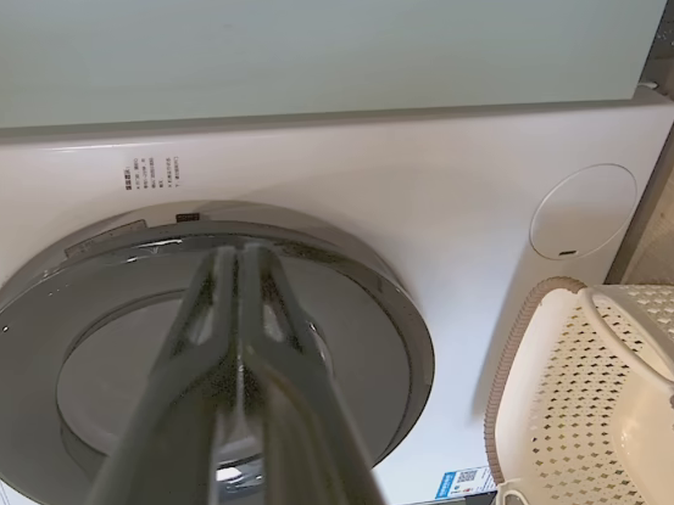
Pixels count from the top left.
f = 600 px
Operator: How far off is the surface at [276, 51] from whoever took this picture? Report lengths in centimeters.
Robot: 42.9 cm
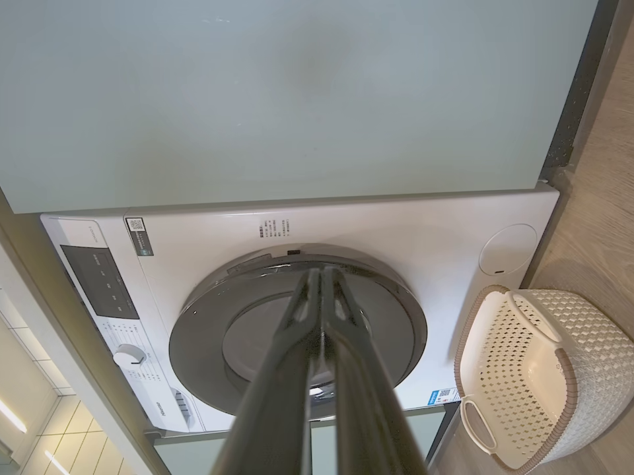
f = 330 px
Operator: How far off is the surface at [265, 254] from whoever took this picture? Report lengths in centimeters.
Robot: 49.4 cm
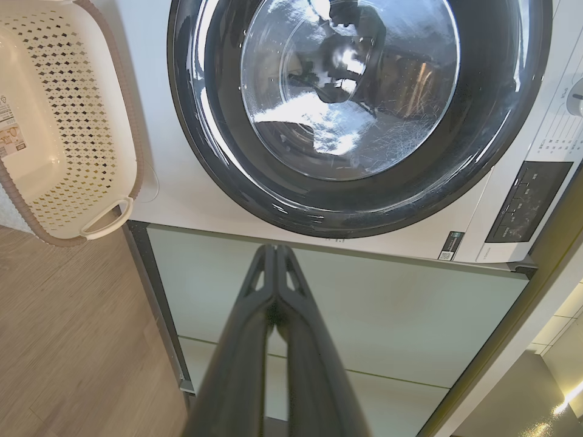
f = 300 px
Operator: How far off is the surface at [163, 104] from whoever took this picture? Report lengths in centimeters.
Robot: 47.8 cm
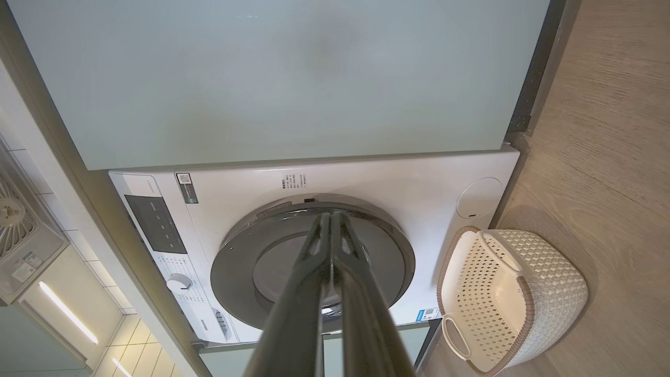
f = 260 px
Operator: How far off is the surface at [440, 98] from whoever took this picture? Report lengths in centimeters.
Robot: 43.7 cm
